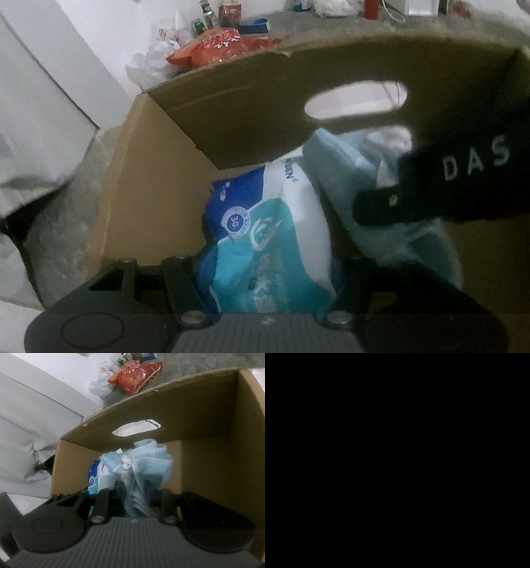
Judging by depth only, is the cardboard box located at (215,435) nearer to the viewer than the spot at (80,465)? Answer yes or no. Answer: Yes.
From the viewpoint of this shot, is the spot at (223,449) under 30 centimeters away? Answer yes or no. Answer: Yes.
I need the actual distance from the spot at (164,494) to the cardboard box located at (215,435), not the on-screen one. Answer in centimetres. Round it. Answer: 12 centimeters or so.
